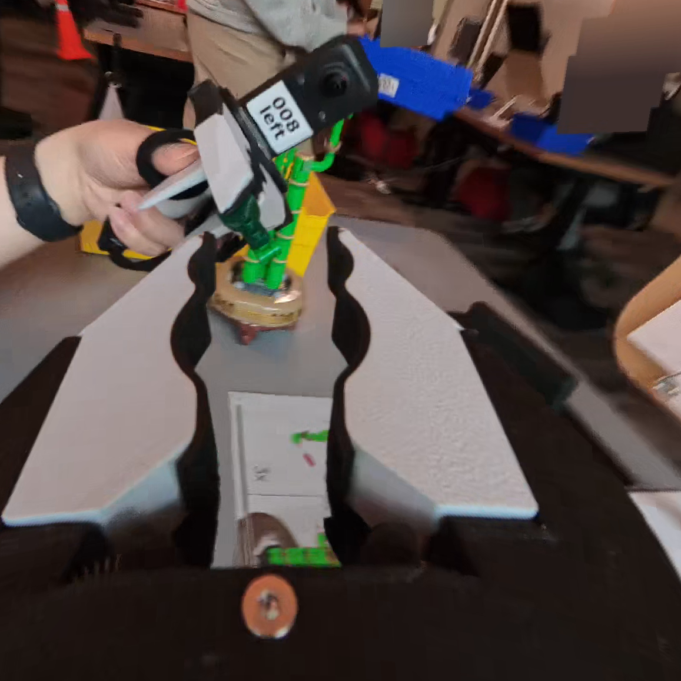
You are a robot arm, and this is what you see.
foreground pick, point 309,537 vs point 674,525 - Point 309,537
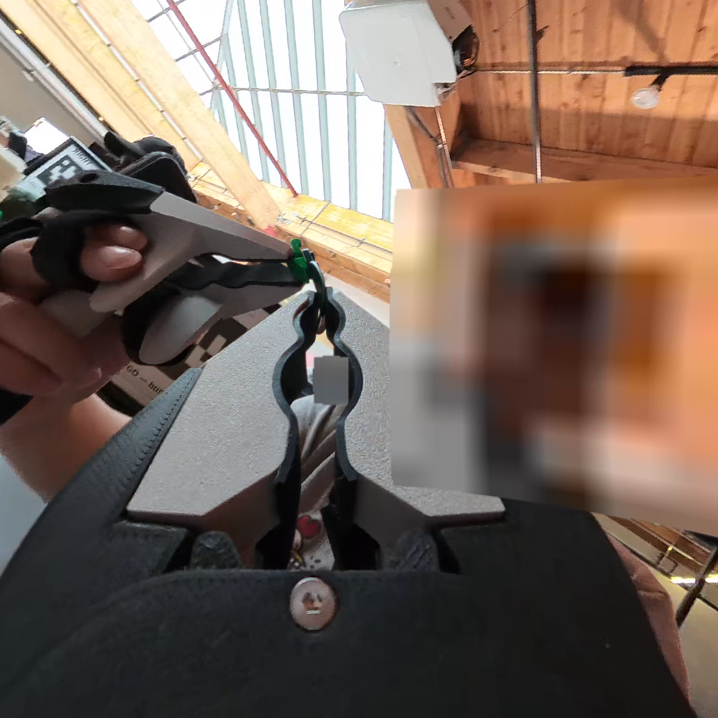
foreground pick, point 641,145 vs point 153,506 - Point 153,506
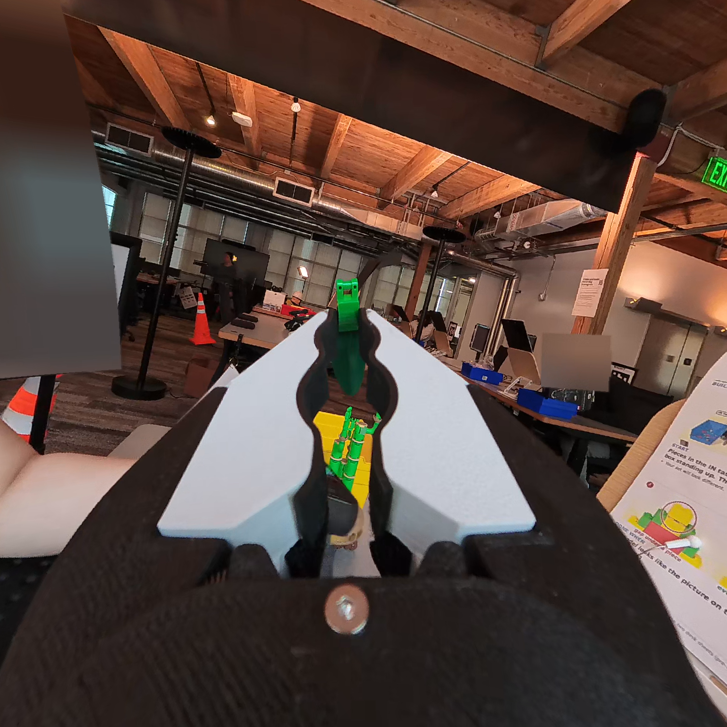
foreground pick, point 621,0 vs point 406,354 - Point 406,354
